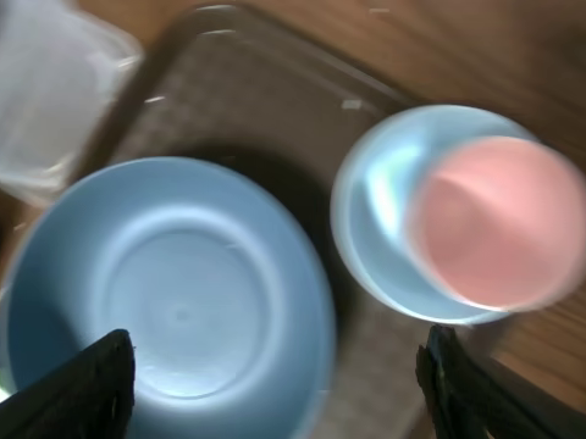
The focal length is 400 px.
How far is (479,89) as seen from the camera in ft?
0.90

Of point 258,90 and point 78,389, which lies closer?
point 78,389

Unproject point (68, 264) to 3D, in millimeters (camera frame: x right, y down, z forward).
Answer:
(-153, 30, 262)

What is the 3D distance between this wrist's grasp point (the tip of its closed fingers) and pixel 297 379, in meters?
0.17

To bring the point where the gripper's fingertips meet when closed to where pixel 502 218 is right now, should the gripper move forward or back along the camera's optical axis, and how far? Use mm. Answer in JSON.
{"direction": "forward", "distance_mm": 92}

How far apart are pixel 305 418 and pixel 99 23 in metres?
0.31

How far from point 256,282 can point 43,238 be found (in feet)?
0.46

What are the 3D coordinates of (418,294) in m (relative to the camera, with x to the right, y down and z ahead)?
(0.069, 0.041, 0.222)

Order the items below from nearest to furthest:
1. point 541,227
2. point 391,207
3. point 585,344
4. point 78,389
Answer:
1. point 78,389
2. point 541,227
3. point 391,207
4. point 585,344

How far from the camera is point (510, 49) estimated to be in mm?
275

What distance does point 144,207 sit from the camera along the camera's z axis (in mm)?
268

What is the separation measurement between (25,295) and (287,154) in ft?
0.64

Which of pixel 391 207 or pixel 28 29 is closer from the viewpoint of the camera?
pixel 391 207

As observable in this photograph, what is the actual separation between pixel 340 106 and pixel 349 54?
0.04m

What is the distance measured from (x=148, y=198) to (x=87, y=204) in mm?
38

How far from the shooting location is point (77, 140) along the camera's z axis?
286 mm

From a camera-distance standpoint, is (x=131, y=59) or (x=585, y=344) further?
(x=131, y=59)

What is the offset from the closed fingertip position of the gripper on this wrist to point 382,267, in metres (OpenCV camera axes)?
(0.055, -0.008, 0.127)

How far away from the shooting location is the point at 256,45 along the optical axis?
0.28m

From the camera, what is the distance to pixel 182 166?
0.24 m

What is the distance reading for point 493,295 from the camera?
181 mm

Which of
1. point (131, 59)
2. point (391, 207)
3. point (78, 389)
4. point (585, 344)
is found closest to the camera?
point (78, 389)

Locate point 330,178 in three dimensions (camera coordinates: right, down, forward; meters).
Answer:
(0.025, -0.028, 0.276)

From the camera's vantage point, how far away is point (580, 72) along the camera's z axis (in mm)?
270

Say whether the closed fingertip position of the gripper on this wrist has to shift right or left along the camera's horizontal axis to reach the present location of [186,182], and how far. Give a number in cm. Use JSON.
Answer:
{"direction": "left", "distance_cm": 6.4}

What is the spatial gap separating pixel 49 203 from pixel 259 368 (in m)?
0.20

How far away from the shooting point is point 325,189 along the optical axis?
0.28 m
